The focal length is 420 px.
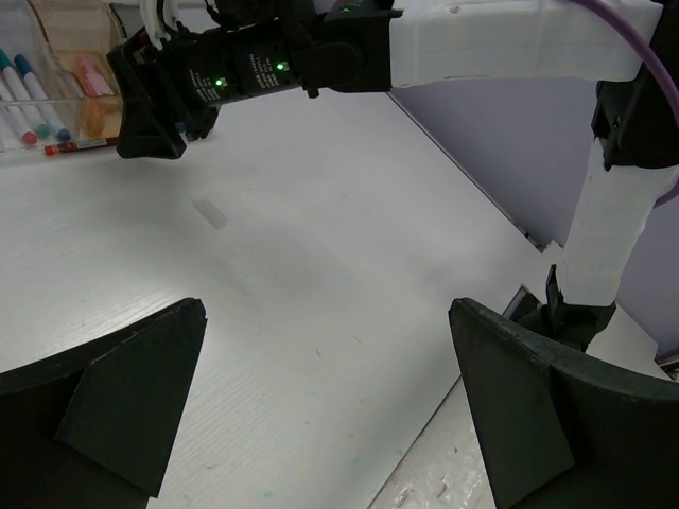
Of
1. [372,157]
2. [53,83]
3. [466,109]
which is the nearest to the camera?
[53,83]

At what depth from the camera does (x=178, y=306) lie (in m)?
0.132

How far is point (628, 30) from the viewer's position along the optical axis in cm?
27.3

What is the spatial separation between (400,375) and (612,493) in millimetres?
424

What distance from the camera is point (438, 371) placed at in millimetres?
507

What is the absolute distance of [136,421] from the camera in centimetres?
10.2

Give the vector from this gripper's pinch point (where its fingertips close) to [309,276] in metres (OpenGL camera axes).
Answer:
(-0.033, -0.003, -0.343)

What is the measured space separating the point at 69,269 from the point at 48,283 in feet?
0.068

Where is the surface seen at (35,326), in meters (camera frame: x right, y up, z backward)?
(-0.251, -0.054, -0.336)

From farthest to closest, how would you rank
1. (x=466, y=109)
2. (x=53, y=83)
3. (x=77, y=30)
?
(x=466, y=109)
(x=77, y=30)
(x=53, y=83)

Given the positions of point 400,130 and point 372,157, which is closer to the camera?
point 372,157

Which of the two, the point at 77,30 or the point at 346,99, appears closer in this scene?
the point at 77,30

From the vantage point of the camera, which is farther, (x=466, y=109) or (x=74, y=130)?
(x=466, y=109)

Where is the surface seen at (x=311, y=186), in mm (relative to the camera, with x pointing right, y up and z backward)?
(-43, 103, -576)

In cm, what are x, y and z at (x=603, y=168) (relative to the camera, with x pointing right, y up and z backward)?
(22.5, 8.0, -35.6)

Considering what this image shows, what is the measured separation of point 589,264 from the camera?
43.5cm

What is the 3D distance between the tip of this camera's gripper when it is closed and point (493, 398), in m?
0.064

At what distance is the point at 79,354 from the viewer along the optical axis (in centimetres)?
9.2

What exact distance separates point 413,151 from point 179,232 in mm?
462

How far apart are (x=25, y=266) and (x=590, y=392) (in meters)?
0.427

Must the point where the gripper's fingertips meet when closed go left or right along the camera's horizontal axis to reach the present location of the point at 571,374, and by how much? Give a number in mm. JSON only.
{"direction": "right", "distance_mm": 49}

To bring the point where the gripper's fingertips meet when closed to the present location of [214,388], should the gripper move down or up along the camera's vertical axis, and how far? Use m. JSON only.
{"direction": "down", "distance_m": 0.100}

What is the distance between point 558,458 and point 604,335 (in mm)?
752

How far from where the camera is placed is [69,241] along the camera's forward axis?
384 millimetres

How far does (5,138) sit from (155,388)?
43.6cm

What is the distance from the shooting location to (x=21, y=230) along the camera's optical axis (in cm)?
37.0

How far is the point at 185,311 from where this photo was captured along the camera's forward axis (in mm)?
134
